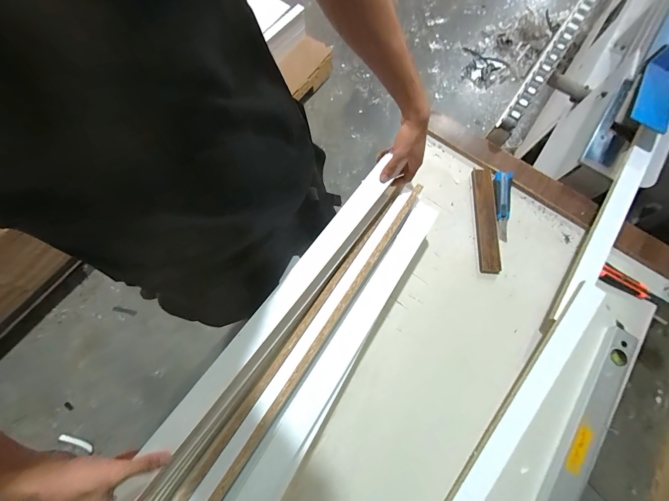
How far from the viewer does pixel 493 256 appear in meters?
0.68

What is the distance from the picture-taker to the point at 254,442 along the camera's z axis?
477 mm

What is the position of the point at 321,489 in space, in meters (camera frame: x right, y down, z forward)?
(-0.024, 0.444, 0.544)

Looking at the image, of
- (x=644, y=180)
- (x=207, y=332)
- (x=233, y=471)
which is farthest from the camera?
(x=207, y=332)

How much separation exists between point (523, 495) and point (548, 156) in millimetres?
1244

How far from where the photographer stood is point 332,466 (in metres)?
0.56

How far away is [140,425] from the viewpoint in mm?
1201

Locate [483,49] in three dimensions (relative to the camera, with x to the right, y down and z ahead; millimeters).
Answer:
(1002, -1357, 1976)

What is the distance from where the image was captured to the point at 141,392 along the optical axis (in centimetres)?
126.3

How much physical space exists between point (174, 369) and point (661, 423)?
219.6 cm

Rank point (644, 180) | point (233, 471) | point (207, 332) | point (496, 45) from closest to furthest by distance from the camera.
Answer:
point (233, 471), point (644, 180), point (207, 332), point (496, 45)

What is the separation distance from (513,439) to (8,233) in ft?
5.06

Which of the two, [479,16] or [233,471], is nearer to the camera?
[233,471]

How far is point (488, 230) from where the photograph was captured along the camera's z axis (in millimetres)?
697

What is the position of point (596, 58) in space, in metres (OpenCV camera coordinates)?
(1.161, -0.852, 1.300)

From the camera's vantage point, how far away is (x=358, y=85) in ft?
6.00

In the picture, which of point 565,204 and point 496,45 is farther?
point 496,45

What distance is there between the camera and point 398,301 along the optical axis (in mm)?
656

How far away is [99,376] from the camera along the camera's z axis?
4.164 feet

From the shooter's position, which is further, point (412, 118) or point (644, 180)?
point (644, 180)

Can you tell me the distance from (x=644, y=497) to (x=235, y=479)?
1.84 m

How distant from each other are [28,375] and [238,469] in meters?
1.28

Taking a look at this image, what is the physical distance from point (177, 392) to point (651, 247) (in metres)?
1.66
